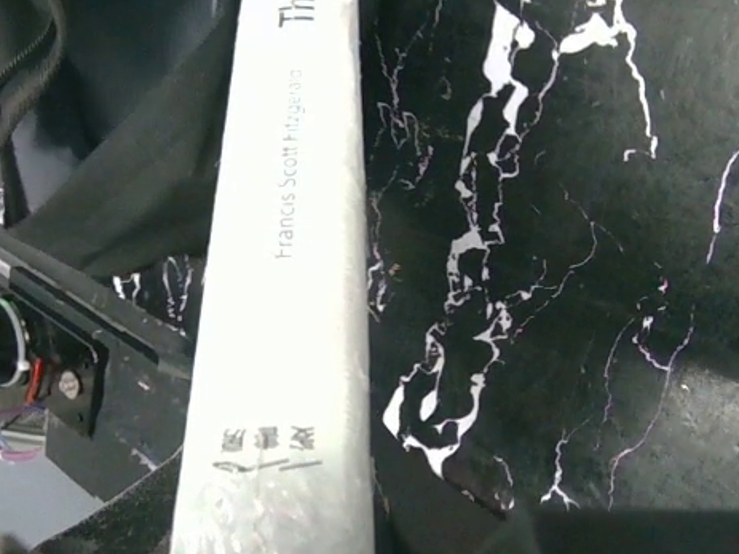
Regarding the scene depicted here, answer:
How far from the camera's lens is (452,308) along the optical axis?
11.49 inches

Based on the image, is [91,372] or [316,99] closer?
[316,99]

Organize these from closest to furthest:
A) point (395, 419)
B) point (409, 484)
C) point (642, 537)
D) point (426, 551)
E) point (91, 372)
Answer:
point (642, 537) → point (426, 551) → point (409, 484) → point (395, 419) → point (91, 372)

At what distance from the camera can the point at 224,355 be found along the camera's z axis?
87 millimetres

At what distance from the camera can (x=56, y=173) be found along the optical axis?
17.00 inches

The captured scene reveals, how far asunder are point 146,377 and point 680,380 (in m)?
0.301

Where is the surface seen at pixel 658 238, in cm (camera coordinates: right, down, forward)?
(9.7, -1.2, 24.6)

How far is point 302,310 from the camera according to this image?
9.1 centimetres

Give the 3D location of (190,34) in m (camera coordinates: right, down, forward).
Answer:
(-0.093, -0.124, 0.357)

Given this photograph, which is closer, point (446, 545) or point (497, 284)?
point (446, 545)

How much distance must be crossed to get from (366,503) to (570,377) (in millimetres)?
205

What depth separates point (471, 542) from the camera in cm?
7.2

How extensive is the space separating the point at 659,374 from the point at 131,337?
1.002 feet

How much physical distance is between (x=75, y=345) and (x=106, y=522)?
16.04 inches

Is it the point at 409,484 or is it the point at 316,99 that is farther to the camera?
the point at 316,99

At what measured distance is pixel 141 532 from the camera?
0.073 m

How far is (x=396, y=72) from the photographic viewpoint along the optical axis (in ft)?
0.968

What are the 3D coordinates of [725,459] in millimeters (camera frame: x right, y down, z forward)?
(119, 62, 241)

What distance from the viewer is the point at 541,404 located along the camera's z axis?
27.5 centimetres

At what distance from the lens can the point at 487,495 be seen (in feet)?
0.957

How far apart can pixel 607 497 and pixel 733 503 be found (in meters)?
0.041

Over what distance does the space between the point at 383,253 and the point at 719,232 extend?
0.422 ft

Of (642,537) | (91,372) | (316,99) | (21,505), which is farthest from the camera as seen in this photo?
(21,505)
